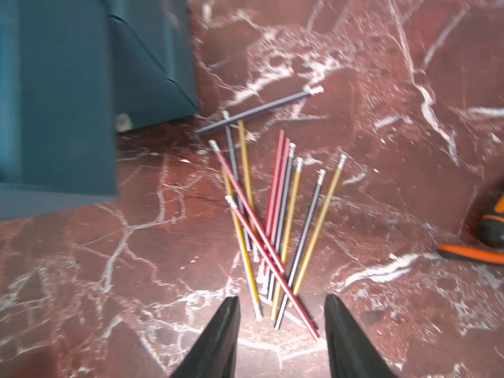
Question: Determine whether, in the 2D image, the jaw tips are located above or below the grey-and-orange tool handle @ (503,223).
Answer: below

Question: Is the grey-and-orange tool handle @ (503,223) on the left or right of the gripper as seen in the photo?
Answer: right

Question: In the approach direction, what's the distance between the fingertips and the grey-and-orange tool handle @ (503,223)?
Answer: 12.1 cm

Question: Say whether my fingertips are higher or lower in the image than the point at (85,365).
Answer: higher

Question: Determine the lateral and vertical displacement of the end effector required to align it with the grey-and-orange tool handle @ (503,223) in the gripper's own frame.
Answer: right: 23.1 cm / down: 4.4 cm

